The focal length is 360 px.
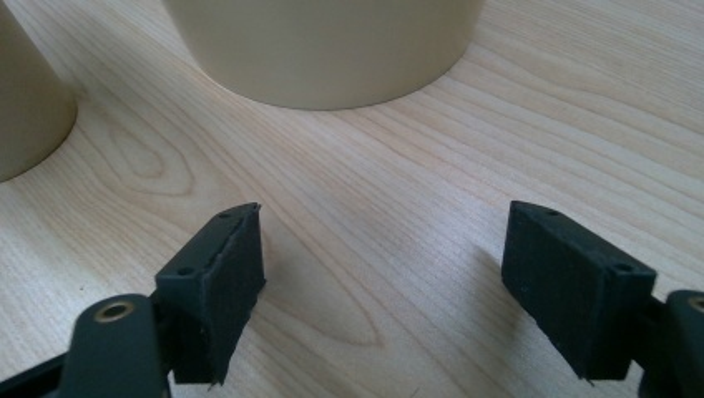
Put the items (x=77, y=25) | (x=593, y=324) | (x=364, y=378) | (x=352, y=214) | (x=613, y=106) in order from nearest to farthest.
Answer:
(x=593, y=324), (x=364, y=378), (x=352, y=214), (x=613, y=106), (x=77, y=25)

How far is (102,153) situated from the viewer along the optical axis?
126 millimetres

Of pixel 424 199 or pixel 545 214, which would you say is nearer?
pixel 545 214

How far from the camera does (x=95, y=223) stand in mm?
112

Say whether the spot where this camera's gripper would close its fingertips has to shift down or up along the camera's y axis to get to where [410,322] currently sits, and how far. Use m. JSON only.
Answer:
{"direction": "down", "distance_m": 0.027}

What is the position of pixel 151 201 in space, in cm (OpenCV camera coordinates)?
(-6.4, 0.1, 11.6)

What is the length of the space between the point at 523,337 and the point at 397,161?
0.211ft

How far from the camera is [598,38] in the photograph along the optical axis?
0.154 m

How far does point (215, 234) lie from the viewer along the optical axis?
0.234 feet

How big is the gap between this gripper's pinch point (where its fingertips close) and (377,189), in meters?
0.011

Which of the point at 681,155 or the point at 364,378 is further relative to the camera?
the point at 681,155

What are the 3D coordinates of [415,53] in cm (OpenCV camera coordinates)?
(2.2, -5.0, 12.3)

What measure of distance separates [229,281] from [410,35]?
9.3 centimetres

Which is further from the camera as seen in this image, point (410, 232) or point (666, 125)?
point (666, 125)

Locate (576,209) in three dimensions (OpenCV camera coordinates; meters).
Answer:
(0.072, 0.004, 0.114)

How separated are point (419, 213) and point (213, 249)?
67 mm

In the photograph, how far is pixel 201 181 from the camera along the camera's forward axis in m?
0.120

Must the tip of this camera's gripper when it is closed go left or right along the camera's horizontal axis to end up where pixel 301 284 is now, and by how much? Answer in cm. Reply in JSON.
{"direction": "left", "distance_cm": 2.3}

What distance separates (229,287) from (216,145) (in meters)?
0.074

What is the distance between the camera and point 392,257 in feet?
0.349

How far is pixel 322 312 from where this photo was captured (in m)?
0.098

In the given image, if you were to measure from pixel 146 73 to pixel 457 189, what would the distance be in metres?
0.130

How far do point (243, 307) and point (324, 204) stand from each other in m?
0.048

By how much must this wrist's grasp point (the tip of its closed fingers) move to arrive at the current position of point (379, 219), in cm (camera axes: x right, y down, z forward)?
(0.0, 0.0, 0.0)

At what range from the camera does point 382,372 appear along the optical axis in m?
0.091

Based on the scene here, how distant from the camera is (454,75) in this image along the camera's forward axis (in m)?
0.144

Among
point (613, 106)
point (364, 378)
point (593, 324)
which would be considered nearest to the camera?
point (593, 324)
